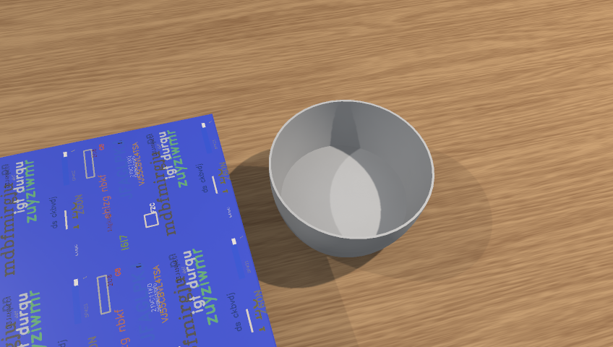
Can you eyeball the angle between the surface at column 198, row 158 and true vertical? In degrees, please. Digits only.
90
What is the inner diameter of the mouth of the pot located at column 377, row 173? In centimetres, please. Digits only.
11.7
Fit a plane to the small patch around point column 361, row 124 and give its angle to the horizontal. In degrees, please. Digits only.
81
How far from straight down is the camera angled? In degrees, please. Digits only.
32
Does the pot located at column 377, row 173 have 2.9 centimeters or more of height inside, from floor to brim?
yep
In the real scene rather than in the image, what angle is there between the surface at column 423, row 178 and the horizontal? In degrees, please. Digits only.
84
